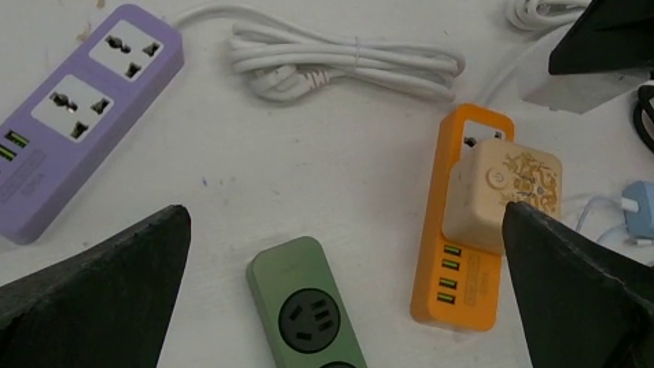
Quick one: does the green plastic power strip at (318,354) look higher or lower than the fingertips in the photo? lower
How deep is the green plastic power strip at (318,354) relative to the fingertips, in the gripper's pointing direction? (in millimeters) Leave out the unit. 25
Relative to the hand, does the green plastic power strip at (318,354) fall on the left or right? left
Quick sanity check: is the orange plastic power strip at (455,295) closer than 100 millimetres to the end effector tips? no
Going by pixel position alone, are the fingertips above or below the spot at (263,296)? above
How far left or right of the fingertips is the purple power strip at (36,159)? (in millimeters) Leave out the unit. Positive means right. -185
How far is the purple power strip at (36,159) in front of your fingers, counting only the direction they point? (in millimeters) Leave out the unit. 106
